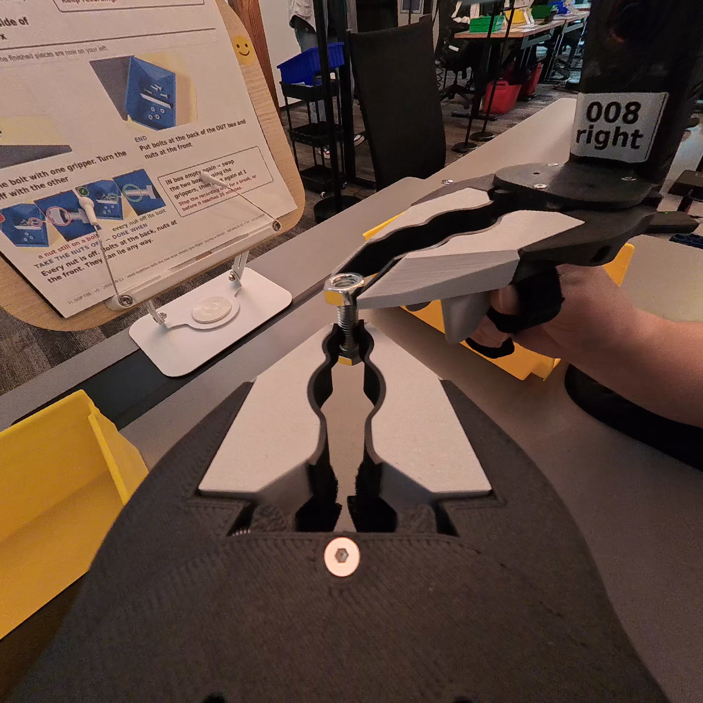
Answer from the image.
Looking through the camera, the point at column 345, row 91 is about 82.6 inches away.
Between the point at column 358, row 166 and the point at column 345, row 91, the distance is 29.9 inches.
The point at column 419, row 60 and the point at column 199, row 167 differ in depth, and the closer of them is the point at column 199, row 167.
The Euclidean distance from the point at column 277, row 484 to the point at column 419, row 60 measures 51.4 inches.
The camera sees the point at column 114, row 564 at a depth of 2.1 inches.
